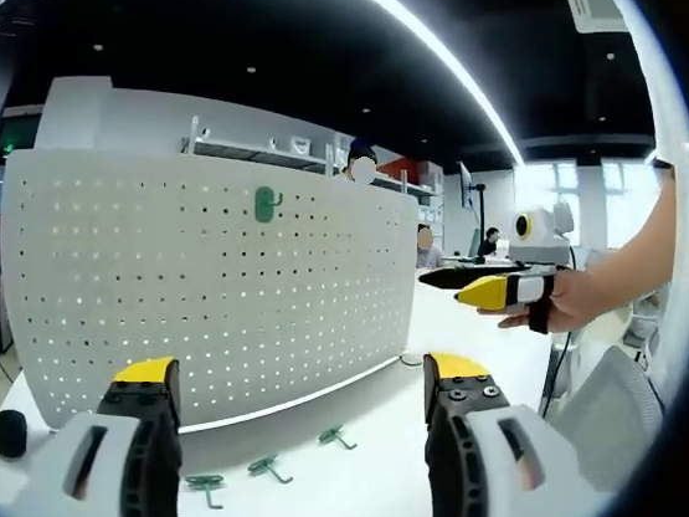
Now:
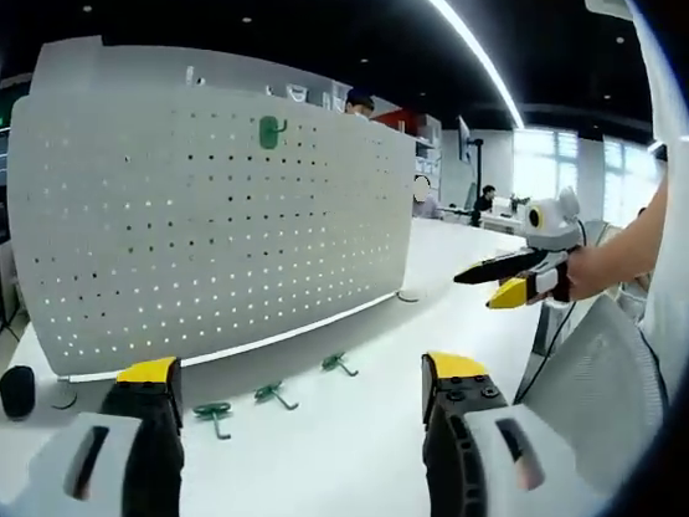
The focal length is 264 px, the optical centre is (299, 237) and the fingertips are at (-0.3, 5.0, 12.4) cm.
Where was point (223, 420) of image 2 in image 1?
[215, 490]
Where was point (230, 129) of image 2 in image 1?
[226, 203]
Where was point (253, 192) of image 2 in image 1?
[249, 267]
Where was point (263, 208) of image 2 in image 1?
[259, 283]
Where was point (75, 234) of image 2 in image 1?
[66, 281]
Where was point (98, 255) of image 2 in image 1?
[89, 303]
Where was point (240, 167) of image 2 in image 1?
[235, 242]
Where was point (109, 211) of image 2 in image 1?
[99, 263]
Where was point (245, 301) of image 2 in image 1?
[240, 375]
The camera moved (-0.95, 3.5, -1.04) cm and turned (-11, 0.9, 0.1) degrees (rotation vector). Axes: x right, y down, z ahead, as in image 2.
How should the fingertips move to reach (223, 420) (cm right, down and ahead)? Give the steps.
Match in image 1: (215, 490)
Lens distortion: too large to triangulate
Depth ~ 23.6 cm
Right of the camera ~ -8.6 cm
Down from the camera ~ 20.6 cm
From the fingertips = (right, down, depth) - fingertips = (-8.6, 20.6, 23.6) - (-0.3, 5.0, 12.4) = (-8.3, 15.6, 11.2) cm
Between the fingers? no
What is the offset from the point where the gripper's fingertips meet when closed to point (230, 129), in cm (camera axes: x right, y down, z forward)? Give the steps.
Match in image 1: (226, 203)
Lens distortion: too large to triangulate
Depth ~ 29.9 cm
Right of the camera ~ -8.5 cm
Down from the camera ~ -13.3 cm
From the fingertips = (right, down, depth) - fingertips = (-8.5, -13.3, 29.9) - (-0.3, 5.0, 12.4) = (-8.2, -18.3, 17.5) cm
Between the fingers? no
